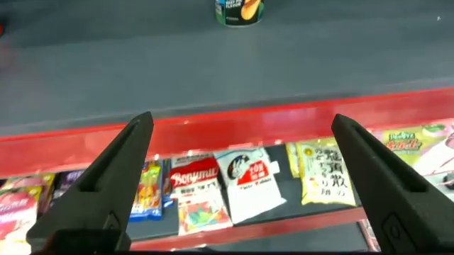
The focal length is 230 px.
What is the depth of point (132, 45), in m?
0.290
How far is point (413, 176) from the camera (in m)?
0.087
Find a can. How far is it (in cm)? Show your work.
Pixel: (238, 13)
Edges: (216, 13), (262, 13)
Span in pixels = 262 - 216 = 46 px
Real span ≈ 6.1 cm
Depth = focal length × real span / span in pixels = 230 × 6.1 / 46 = 30.5 cm
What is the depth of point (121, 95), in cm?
23.2
